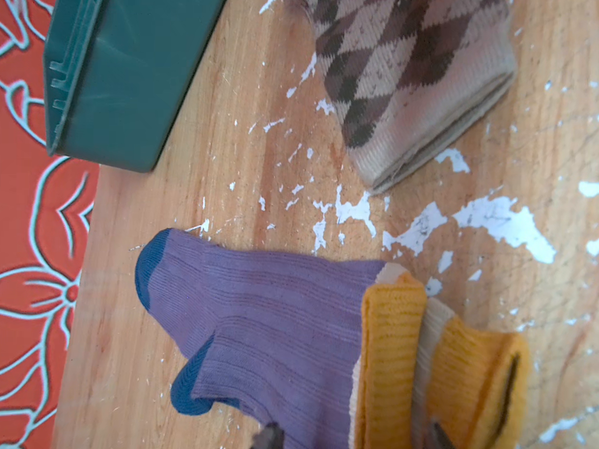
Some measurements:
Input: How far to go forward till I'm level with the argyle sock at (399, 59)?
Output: 11.4 centimetres
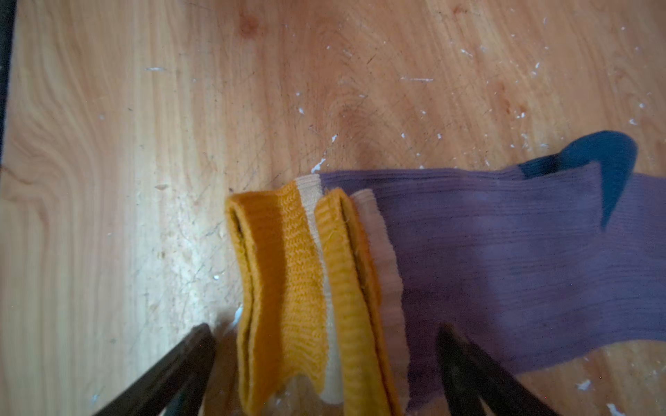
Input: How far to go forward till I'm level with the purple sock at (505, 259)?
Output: 3.2 centimetres
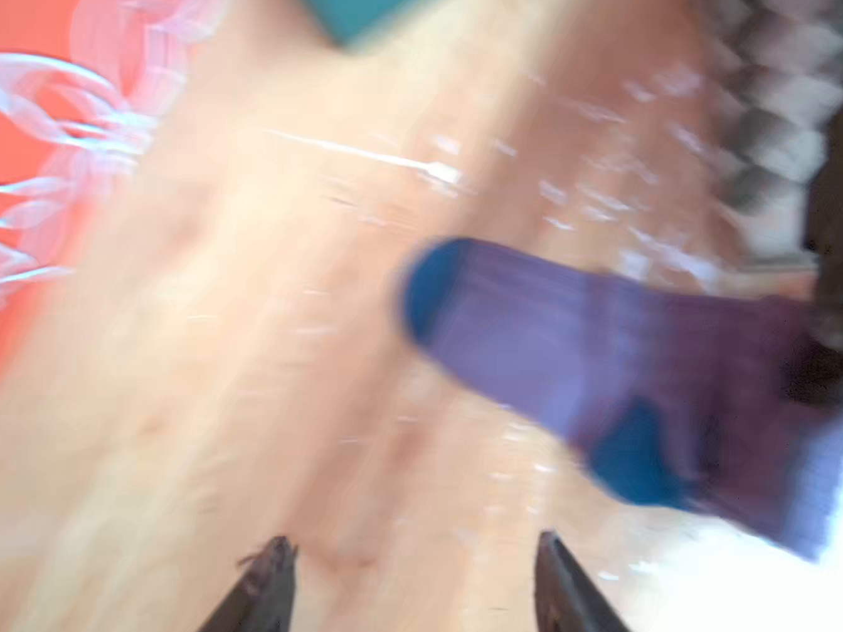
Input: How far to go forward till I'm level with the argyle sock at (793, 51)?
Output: 18.4 centimetres
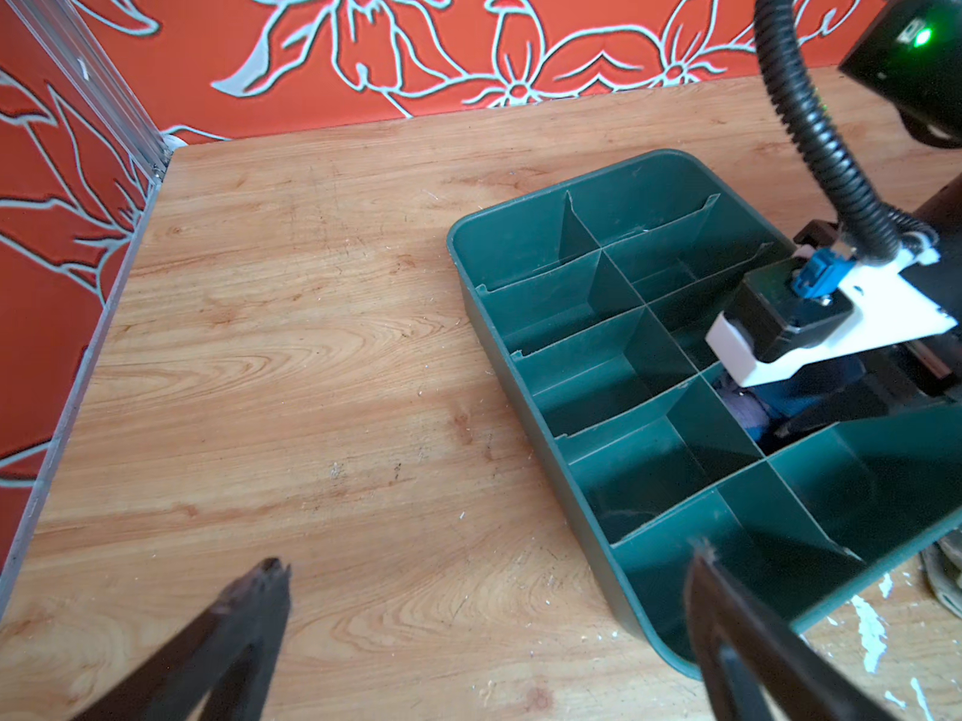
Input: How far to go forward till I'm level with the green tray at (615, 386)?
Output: 22.6 centimetres
